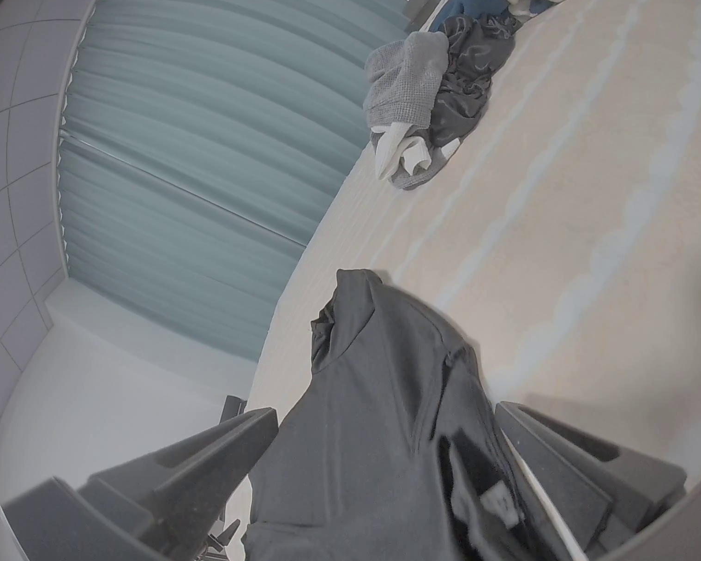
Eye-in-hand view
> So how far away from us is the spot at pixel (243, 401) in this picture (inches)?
85.4 inches
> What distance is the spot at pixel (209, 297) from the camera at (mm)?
2064 millimetres
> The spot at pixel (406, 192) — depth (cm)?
31.7 centimetres
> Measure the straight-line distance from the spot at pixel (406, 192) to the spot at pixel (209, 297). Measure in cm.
224.1 centimetres
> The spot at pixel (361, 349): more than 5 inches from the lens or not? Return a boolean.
true
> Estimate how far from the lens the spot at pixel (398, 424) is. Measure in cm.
14.4 centimetres
